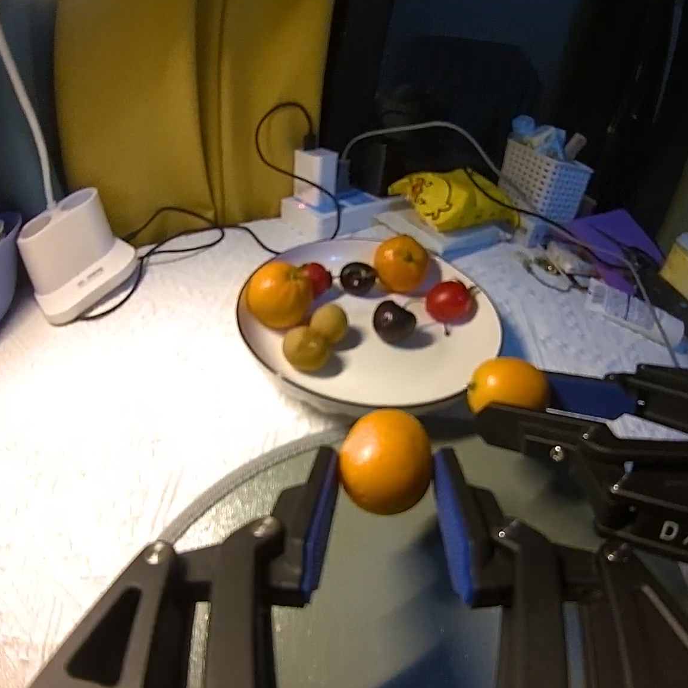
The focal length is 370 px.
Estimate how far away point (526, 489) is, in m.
0.18
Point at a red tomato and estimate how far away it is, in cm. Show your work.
Location: (451, 302)
Endpoints: (427, 309), (472, 294)
Span in the image = √((472 - 427)² + (309 - 294)²) = 47 px
Physical span ≈ 3.6 cm
Depth = focal length × physical span / span in the image = 370 × 3.6 / 47 = 28.3 cm
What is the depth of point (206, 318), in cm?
24.7
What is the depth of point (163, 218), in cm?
31.1
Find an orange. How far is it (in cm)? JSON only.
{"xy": [385, 453], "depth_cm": 11.0}
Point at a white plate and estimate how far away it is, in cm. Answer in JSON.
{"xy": [424, 375], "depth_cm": 23.2}
